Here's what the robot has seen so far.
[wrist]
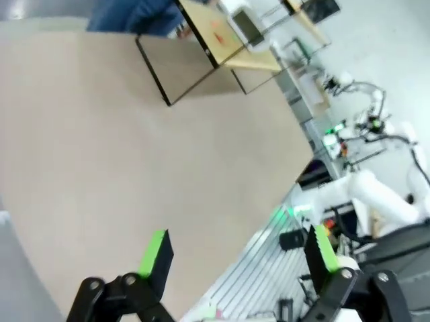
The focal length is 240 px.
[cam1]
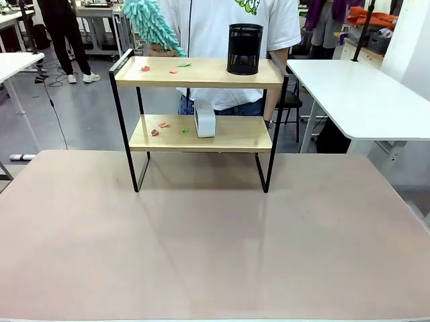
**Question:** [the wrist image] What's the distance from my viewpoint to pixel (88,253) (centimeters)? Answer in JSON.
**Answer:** {"result_cm": 30.2}

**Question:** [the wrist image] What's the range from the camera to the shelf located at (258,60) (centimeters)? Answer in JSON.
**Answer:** {"result_cm": 61.7}

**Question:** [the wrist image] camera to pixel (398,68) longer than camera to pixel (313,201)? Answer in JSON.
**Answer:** {"result": true}

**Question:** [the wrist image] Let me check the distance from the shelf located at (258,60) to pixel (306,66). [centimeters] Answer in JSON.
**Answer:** {"result_cm": 203.7}

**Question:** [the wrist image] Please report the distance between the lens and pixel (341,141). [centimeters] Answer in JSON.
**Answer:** {"result_cm": 196.3}

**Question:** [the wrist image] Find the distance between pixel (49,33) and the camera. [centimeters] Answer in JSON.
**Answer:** {"result_cm": 35.5}

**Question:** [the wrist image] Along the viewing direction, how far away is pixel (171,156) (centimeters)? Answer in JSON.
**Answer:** {"result_cm": 49.0}

